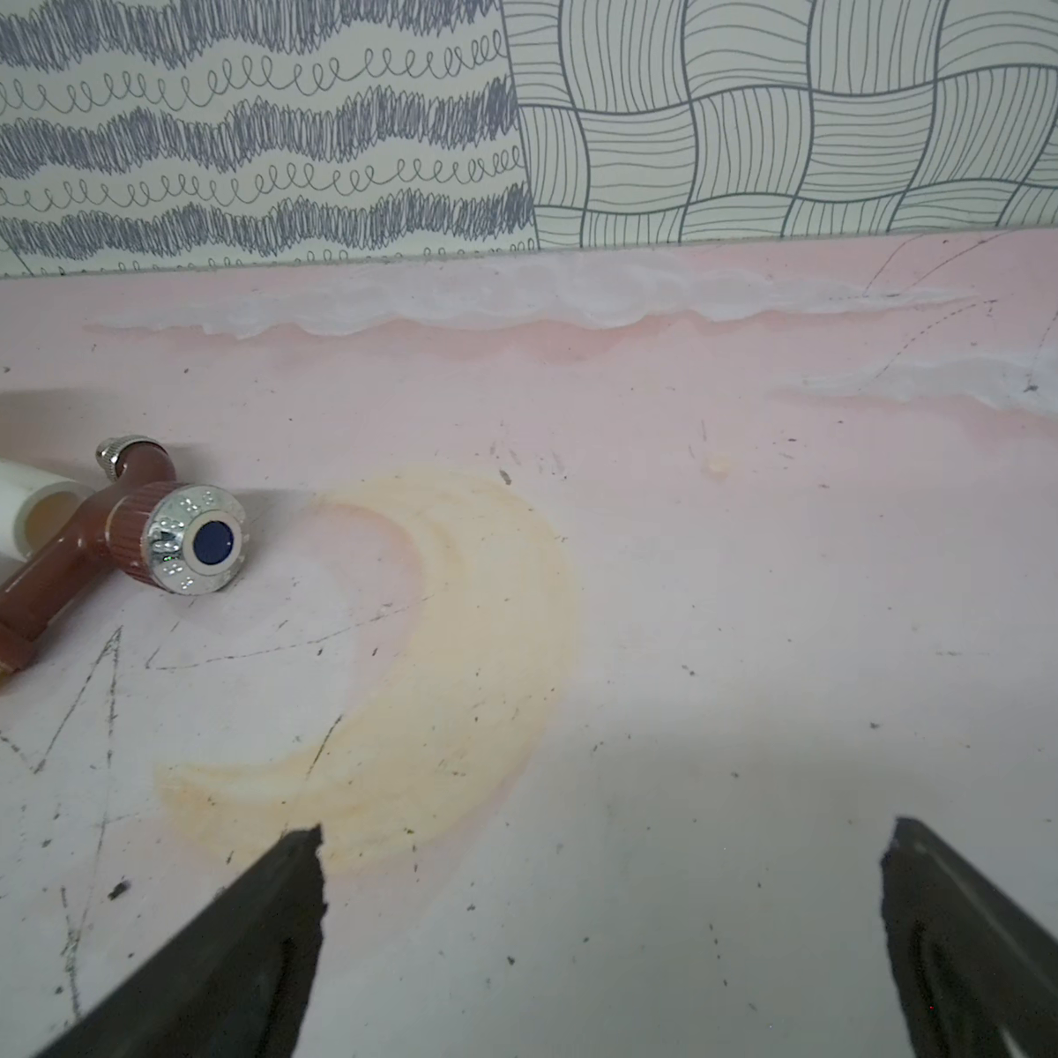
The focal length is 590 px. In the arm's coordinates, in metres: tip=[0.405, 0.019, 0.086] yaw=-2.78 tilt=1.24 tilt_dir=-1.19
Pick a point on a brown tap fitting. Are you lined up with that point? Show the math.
Brown tap fitting: pixel (154, 526)
Spot straight below the gripper: (619, 952)
Offset right in the picture ≈ -0.155 m
Offset up in the picture ≈ 0.108 m
Picture right, in the arm's axes = (cos(yaw), sin(yaw)) = (cos(-2.78), sin(-2.78)) = (-0.935, -0.354)
Picture up, in the arm's axes = (-sin(yaw), cos(yaw)) = (0.354, -0.935)
Move = offset right * picture right + offset up * picture up = -0.155 * (-0.935, -0.354) + 0.108 * (0.354, -0.935) = (0.183, -0.046) m
Goal = tip + move = (0.405, 0.019) + (0.183, -0.046) = (0.588, -0.027) m
Distance to move = sqrt(0.183^2 + (-0.046)^2) = 0.189 m
Lined up (within 0.02 m)? 0.189 >= 0.02, so no
